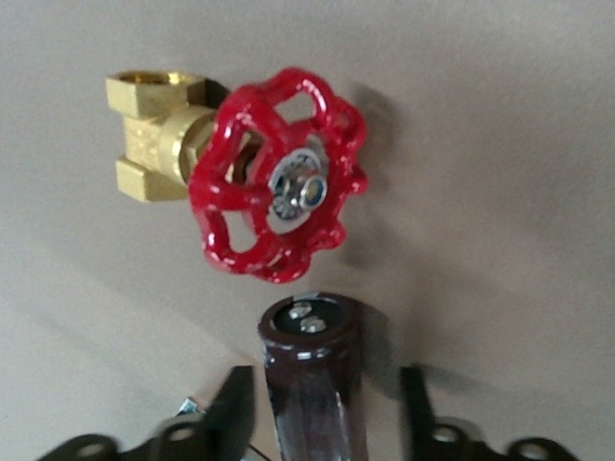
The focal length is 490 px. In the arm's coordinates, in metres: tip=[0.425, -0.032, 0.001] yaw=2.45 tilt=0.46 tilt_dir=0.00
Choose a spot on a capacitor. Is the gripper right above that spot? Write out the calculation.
Capacitor: pixel (314, 390)
Where the gripper would land: (324, 409)
Offset right in the image ≈ 0.006 m, after correcting for the viewing angle (in raw pixels, the point is left of the landing spot)
Offset up in the image ≈ 0.024 m
Image right, in the arm's axes = (cos(yaw), sin(yaw)) = (cos(2.45), sin(2.45)) = (-0.770, 0.638)
Image up, in the arm's axes = (-sin(yaw), cos(yaw)) = (-0.638, -0.770)
Move = offset right * image right + offset up * image up = 0.006 * (-0.770, 0.638) + 0.024 * (-0.638, -0.770) = (-0.020, -0.015) m
Target = tip + move = (0.425, -0.032) + (-0.020, -0.015) = (0.405, -0.047) m
Length of the move = sqrt((-0.020)^2 + (-0.015)^2) = 0.025 m
Lined up (within 0.02 m)? 0.025 >= 0.02, so no
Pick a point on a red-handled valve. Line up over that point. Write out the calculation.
Red-handled valve: pixel (276, 189)
Where the gripper would land: (324, 409)
Offset right in the image ≈ 0.005 m, after correcting for the viewing angle (in raw pixels, the point is left of the landing spot)
Offset up in the image ≈ 0.087 m
Image right, in the arm's axes = (cos(yaw), sin(yaw)) = (cos(2.45), sin(2.45)) = (-0.770, 0.638)
Image up, in the arm's axes = (-sin(yaw), cos(yaw)) = (-0.638, -0.770)
Move = offset right * image right + offset up * image up = 0.005 * (-0.770, 0.638) + 0.087 * (-0.638, -0.770) = (-0.059, -0.064) m
Target = tip + move = (0.425, -0.032) + (-0.059, -0.064) = (0.366, -0.096) m
Length of the move = sqrt((-0.059)^2 + (-0.064)^2) = 0.087 m
Lined up to begin with (within 0.02 m)? 0.087 >= 0.02, so no
